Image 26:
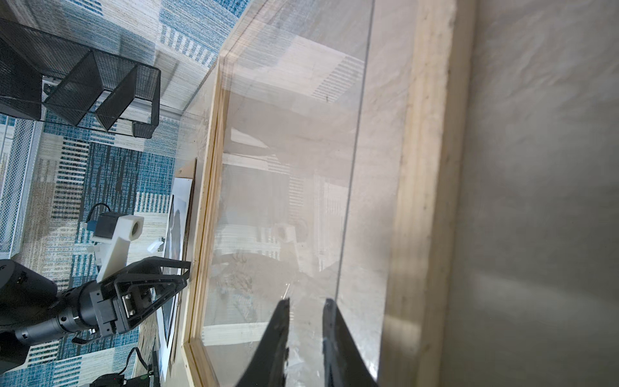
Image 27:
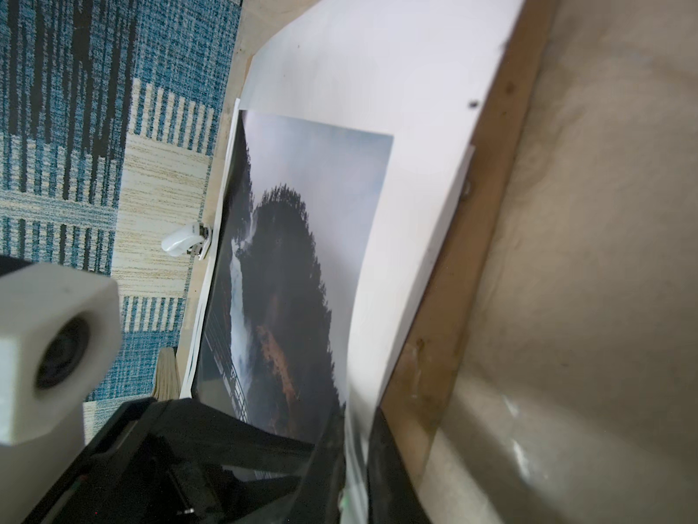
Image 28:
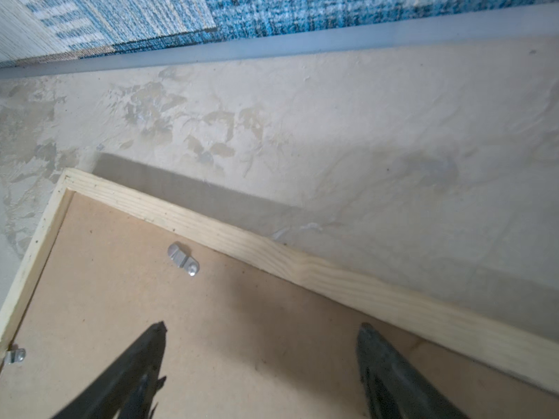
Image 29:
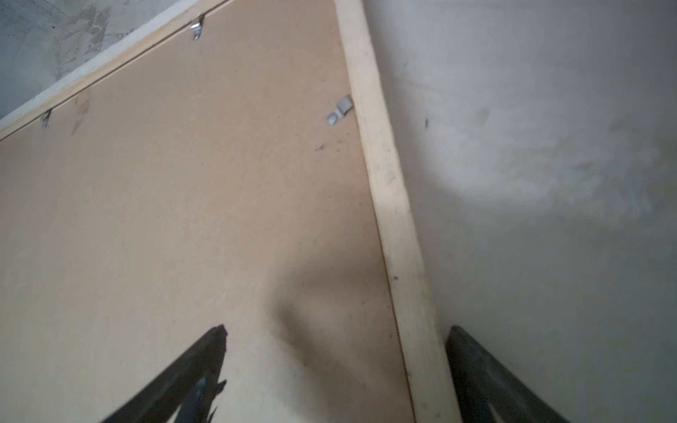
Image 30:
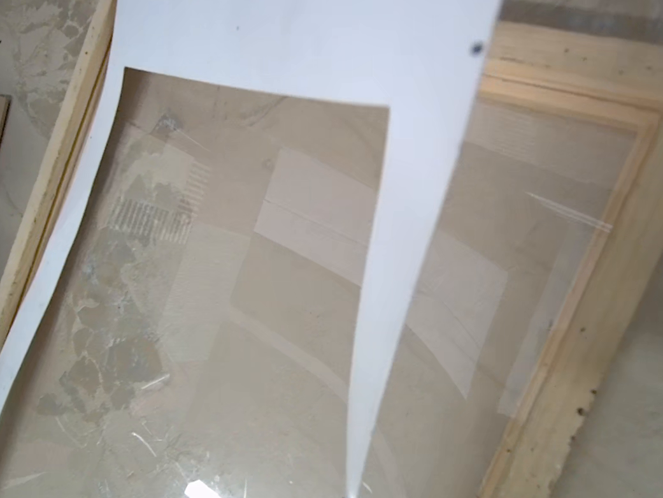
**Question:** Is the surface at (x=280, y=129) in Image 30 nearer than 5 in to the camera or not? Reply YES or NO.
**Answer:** NO

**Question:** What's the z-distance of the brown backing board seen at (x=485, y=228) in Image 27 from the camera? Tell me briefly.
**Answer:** Looks like 3.5 in.

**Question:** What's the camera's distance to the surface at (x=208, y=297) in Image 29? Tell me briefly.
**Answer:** 5.2 in from the camera.

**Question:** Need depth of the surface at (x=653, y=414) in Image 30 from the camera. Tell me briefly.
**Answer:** I'd say 5.5 in.

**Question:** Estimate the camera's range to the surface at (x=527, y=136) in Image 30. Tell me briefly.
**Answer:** Estimated at 6.9 in.

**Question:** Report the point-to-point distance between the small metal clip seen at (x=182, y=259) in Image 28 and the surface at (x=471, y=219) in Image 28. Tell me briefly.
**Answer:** Estimated: 5.9 in.

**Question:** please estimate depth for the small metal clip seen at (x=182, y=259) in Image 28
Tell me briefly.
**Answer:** I'd estimate 5.6 in.

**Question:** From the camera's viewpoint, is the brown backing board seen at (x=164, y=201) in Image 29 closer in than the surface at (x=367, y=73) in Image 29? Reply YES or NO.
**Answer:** NO

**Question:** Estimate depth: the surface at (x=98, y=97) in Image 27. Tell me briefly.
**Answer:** The depth is 15.7 in.

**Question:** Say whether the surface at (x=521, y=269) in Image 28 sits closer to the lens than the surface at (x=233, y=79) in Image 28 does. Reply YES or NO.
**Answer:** YES

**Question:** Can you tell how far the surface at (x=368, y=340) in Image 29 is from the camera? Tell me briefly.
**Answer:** Close to 4.1 in.

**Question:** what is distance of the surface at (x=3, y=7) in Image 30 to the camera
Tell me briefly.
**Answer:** 15.7 in.

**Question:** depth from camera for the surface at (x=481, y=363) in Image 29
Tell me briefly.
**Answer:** Roughly 2.9 in.

